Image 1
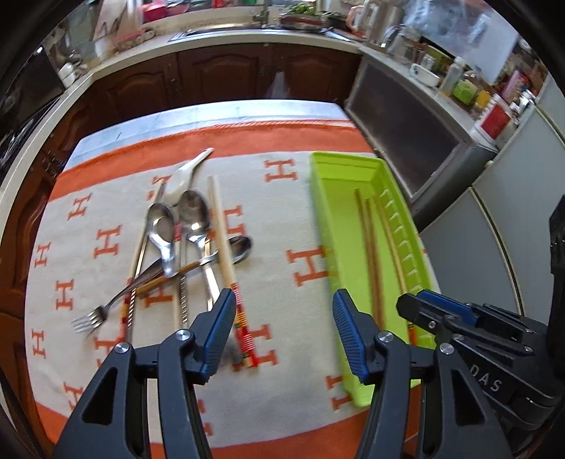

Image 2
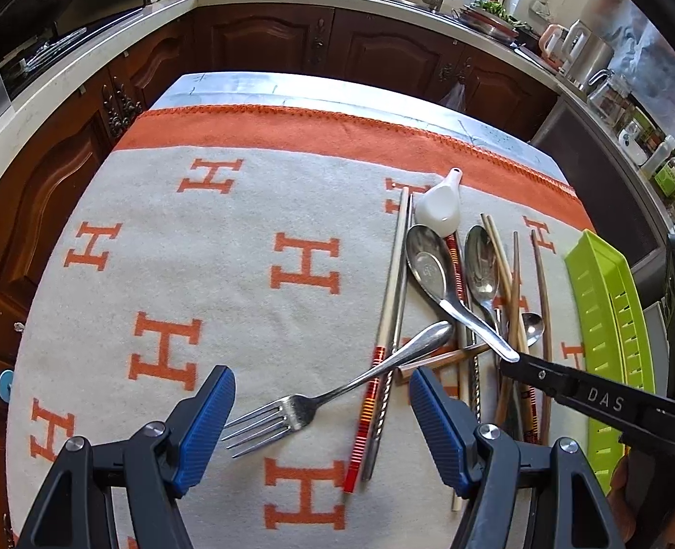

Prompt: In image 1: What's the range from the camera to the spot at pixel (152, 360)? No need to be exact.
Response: 6 cm

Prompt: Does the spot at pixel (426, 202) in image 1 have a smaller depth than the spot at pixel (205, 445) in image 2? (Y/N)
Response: N

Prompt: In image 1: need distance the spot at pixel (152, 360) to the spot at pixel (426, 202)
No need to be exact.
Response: 76 cm

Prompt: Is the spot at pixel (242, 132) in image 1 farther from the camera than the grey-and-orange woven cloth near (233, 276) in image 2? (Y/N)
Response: Y

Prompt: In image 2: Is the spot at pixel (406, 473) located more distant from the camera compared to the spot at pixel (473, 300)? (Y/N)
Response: N

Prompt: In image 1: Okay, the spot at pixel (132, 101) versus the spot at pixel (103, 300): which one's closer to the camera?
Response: the spot at pixel (103, 300)

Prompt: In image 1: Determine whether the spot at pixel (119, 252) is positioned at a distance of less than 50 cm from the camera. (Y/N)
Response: Y

